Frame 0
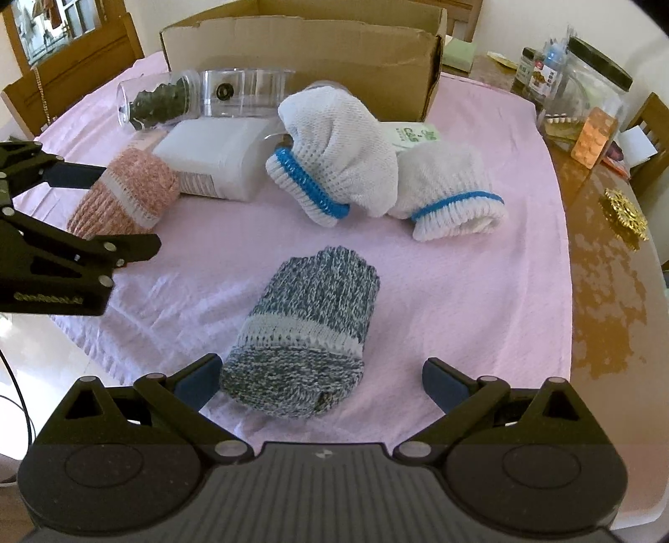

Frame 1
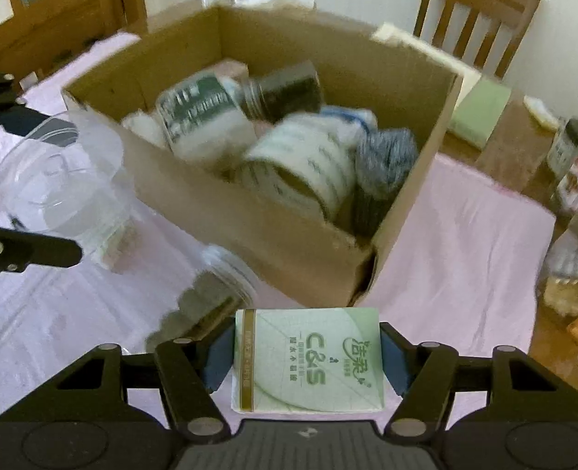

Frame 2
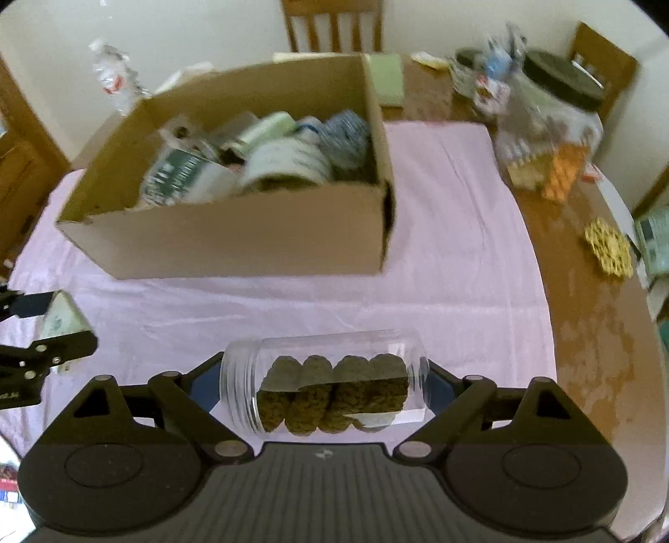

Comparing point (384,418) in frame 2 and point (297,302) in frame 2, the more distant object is point (297,302) in frame 2.
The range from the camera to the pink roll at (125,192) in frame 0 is 0.164 m.
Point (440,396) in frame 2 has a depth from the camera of 0.106 m.
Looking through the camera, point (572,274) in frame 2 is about 0.231 m away.
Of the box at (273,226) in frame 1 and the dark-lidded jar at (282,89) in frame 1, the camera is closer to the box.
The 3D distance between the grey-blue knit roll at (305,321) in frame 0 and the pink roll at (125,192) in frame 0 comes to 0.149 m.
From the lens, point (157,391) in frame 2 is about 0.076 m away.
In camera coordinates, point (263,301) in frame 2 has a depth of 0.254 m.
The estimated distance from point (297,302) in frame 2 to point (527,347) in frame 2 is 0.192 m.
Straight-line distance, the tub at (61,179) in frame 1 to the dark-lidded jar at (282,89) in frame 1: 0.233 m.
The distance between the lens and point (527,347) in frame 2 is 0.206 m.
